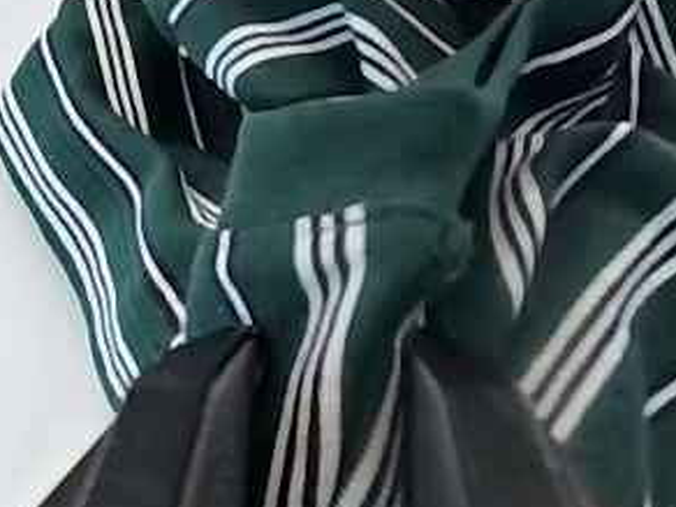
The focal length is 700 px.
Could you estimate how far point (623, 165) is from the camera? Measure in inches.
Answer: 4.5 inches
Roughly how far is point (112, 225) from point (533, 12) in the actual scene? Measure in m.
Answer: 0.091 meters
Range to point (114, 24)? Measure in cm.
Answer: 16.0 centimeters
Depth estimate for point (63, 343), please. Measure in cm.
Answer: 17.2 centimeters
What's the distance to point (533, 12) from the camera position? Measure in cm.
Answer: 11.8 centimeters
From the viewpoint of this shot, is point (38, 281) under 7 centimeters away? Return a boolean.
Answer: false
